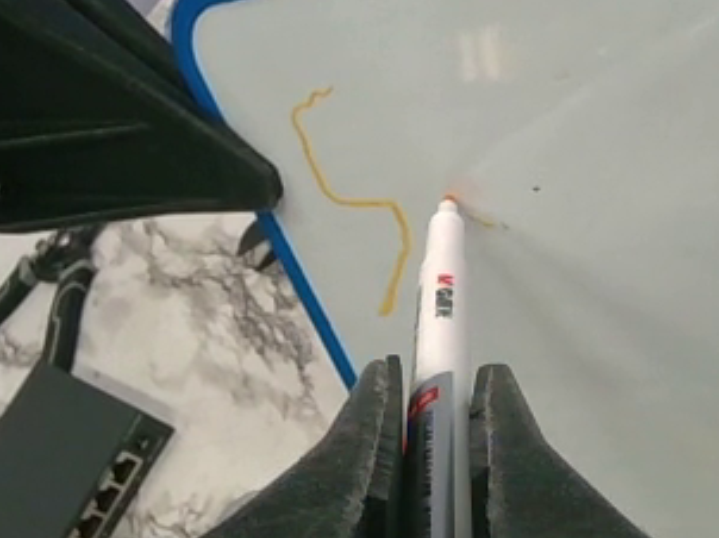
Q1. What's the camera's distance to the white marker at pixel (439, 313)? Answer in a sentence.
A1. Measured from the camera, the white marker at pixel (439, 313) is 6.6 in away.

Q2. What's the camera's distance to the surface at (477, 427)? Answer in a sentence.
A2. Measured from the camera, the surface at (477, 427) is 4.7 in away.

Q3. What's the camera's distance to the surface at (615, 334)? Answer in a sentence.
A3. Measured from the camera, the surface at (615, 334) is 8.6 in away.

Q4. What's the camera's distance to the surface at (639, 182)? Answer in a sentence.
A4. Measured from the camera, the surface at (639, 182) is 7.5 in away.

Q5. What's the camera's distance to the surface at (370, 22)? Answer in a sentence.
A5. Measured from the camera, the surface at (370, 22) is 8.0 in away.

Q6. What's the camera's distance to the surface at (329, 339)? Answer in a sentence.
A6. Measured from the camera, the surface at (329, 339) is 10.9 in away.

